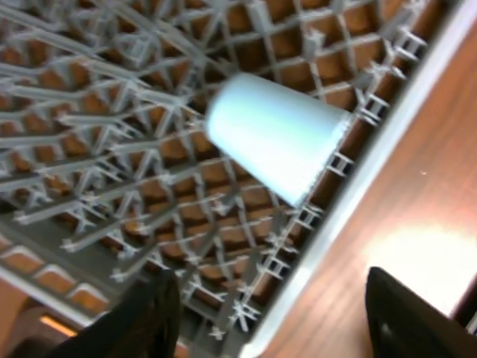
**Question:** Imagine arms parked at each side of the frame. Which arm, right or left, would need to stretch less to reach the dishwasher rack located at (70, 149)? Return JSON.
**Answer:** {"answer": "left"}

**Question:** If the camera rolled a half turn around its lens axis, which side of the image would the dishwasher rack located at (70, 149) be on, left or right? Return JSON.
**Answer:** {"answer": "right"}

